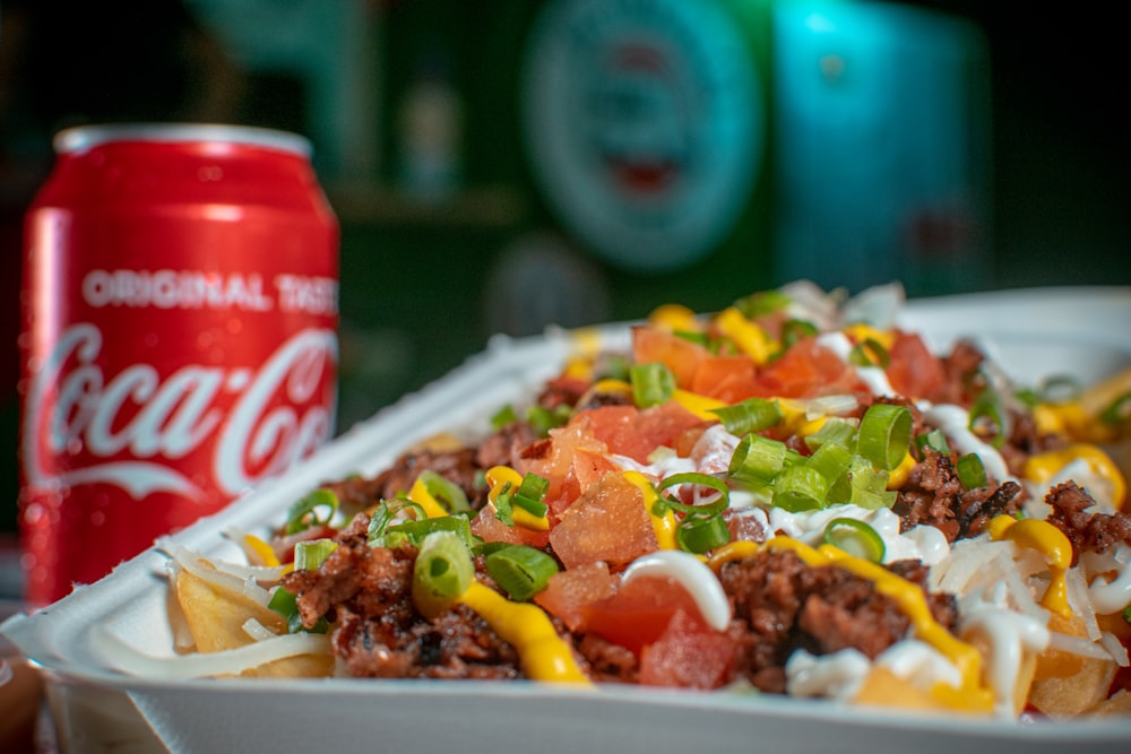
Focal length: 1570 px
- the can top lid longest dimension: 0.055 m
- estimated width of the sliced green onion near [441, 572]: 0.010 m
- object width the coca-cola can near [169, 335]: 0.069 m
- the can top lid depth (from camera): 0.335 m
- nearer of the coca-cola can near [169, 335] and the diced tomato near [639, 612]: the diced tomato
